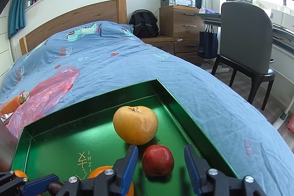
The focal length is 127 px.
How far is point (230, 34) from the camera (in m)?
0.643
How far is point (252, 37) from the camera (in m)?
0.497
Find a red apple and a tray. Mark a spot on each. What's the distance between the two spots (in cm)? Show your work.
Red apple: pixel (157, 159), depth ≈ 11.2 cm
Tray: pixel (185, 117), depth ≈ 15.7 cm
Offset across the image ≈ 5.1 cm
Depth offset = 15.7 - 11.2 = 4.5 cm
Total distance = √(offset across the image² + depth offset²) = √(5.1² + 4.5²) = 6.8 cm
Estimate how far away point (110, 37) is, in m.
0.905
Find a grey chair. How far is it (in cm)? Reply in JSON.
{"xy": [244, 38], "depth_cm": 55.7}
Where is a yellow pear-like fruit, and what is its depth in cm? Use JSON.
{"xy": [135, 126], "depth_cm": 12.9}
